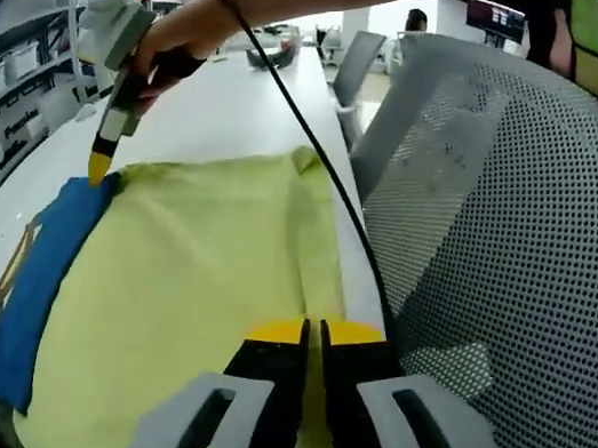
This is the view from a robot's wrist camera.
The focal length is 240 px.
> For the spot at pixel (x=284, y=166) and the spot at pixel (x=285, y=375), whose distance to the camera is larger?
The spot at pixel (x=284, y=166)
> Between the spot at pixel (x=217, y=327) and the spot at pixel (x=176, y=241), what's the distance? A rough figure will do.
Approximately 8 cm
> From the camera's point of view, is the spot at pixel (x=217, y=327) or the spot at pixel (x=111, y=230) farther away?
The spot at pixel (x=111, y=230)
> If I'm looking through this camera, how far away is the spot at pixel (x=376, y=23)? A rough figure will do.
Approximately 325 cm
